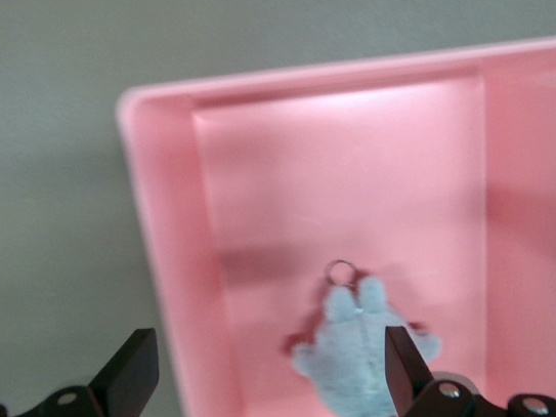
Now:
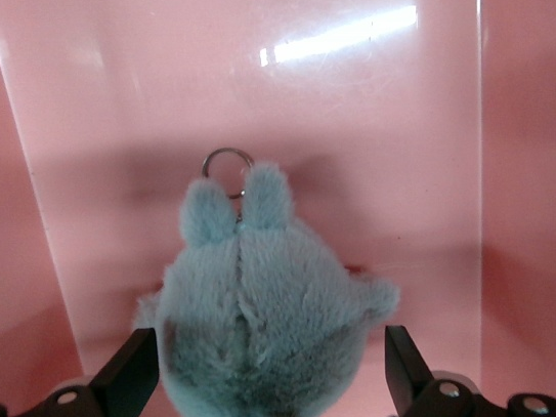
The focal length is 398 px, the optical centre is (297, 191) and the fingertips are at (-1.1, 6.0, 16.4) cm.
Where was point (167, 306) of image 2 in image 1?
[324, 356]
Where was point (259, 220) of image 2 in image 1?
[370, 308]
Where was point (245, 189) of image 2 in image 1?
[361, 289]
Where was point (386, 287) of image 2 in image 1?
[434, 340]
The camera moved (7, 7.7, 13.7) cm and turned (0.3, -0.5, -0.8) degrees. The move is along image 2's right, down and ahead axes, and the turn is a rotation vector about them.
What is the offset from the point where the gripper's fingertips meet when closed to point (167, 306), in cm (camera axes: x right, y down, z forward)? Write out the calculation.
In image 1: (324, 356)
Lens distortion: small
With the camera's turn undone = (324, 356) rotated by (-0.3, 0.5, 0.8) degrees = (325, 359)
Parallax in x = 325 - 167 = 158 px
Pixels from centre = 325 - 297 = 28 px
Depth = (focal length * move right - pixels from centre * move ahead) / parallax = (398 * 7 - 28 * 13.7) / 158 = (2786 - 383.6) / 158 = 2402.4 / 158 = 15.2 cm
Right of the camera = (x - centre x) * depth / focal length = (167 - 297) * 15.2 / 398 = -5.0 cm
Down from the camera = (y - centre y) * depth / focal length = (306 - 191) * 15.2 / 398 = 4.4 cm
Offset = (right, down, depth) - fingertips = (-5.0, 4.4, 15.2) - (-1.1, 6.0, 16.4) = (-3.9, -1.6, -1.2) cm
If I closed now, would that point be between the fingertips? maybe
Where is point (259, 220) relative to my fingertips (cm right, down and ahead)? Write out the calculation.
In image 1: (370, 308)
Lens distortion: small
With the camera's turn undone = (370, 308) rotated by (-0.3, 0.5, 0.8) degrees = (372, 311)
Parallax in x = 372 - 259 = 113 px
Pixels from centre = 372 - 297 = 75 px
Depth = (focal length * move right - pixels from centre * move ahead) / parallax = (398 * 7 - 75 * 13.7) / 113 = (2786 - 1027.5) / 113 = 1758.5 / 113 = 15.6 cm
Right of the camera = (x - centre x) * depth / focal length = (259 - 297) * 15.6 / 398 = -1.5 cm
Down from the camera = (y - centre y) * depth / focal length = (220 - 191) * 15.6 / 398 = 1.1 cm
Offset = (right, down, depth) - fingertips = (-1.5, 1.1, 15.6) - (-1.1, 6.0, 16.4) = (-0.4, -4.9, -0.8) cm
If I closed now, would that point be between the fingertips? no
